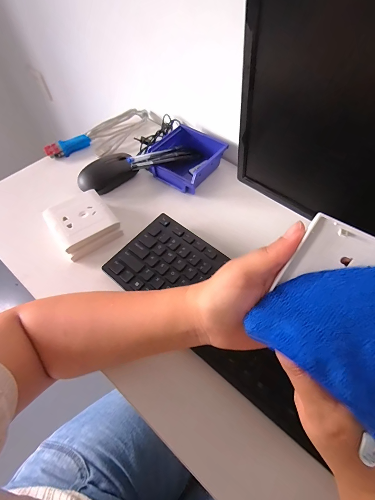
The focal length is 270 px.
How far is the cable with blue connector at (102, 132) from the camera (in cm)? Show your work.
Opposite edges: (46, 155), (147, 112)
Real span ≈ 21.8 cm
Apparent span = √((147 − 46)² + (155 − 112)²) = 110 px
Distance = focal length × real span ÷ apparent span = 270 × 21.8 ÷ 110 = 53.5 cm
